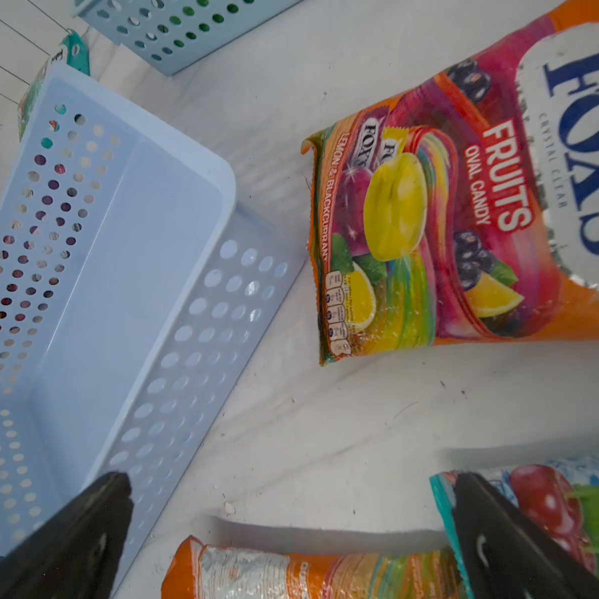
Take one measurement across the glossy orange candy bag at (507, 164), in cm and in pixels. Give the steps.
Physical size: about 12.3 cm
Opposite edges: (498, 42), (521, 339)
Size in the image = sqrt((521 - 498)^2 + (339 - 42)^2) = 298 px
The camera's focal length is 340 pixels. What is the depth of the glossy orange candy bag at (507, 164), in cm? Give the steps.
Distance from the camera = focal length * physical size / size in the image = 340 * 12.3 / 298 = 14.0 cm
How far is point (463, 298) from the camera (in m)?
0.141
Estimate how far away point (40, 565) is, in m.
0.064
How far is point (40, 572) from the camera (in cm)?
6.3
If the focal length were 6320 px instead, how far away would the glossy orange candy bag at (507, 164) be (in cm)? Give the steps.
Distance from the camera = focal length * physical size / size in the image = 6320 * 12.3 / 298 = 260.9 cm
